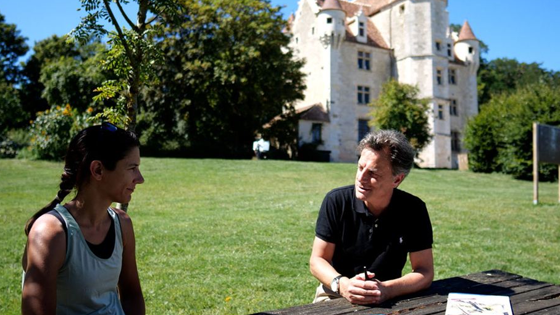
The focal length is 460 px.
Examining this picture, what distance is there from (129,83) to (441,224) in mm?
7943

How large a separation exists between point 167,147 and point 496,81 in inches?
2088

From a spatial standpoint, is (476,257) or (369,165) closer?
(369,165)

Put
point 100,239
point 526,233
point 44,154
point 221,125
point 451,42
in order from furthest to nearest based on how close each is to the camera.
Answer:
point 451,42 > point 221,125 > point 44,154 > point 526,233 > point 100,239

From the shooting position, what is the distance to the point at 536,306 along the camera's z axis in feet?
8.83

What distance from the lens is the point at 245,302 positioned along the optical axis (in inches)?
211

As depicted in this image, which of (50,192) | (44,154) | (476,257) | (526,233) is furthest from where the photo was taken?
(44,154)

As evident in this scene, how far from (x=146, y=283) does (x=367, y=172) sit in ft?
12.7

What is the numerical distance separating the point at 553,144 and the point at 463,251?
8772 millimetres

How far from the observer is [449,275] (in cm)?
640

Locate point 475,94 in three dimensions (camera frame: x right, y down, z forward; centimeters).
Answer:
(1955, -634, 4523)

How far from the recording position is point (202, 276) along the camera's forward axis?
6369mm

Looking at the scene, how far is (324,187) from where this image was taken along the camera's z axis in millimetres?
17369

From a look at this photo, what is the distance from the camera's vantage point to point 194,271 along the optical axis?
659 centimetres

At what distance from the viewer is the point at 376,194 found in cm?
332

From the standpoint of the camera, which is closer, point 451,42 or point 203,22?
point 203,22

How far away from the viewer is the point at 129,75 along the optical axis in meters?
4.05

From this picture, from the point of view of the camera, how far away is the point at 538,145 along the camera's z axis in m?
13.4

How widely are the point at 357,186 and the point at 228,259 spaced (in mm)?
4194

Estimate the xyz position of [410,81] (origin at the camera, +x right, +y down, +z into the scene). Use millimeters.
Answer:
(11591, -6698, 40194)

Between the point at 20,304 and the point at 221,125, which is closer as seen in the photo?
the point at 20,304

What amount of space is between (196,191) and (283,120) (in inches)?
805

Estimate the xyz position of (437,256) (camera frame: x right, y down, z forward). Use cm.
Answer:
(252, 157, 736)
